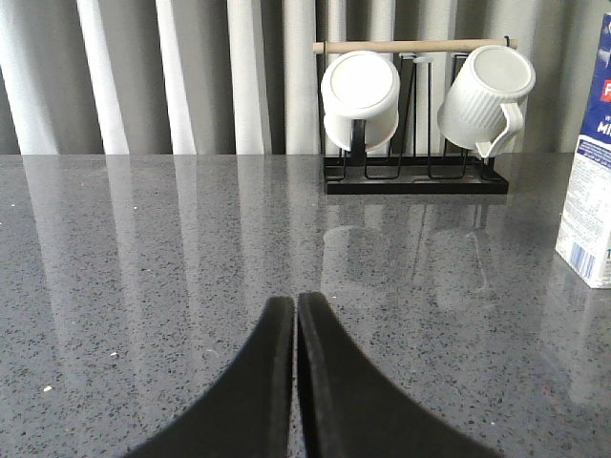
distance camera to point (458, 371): 28.5 cm
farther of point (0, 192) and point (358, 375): point (0, 192)
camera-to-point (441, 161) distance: 68.9 cm
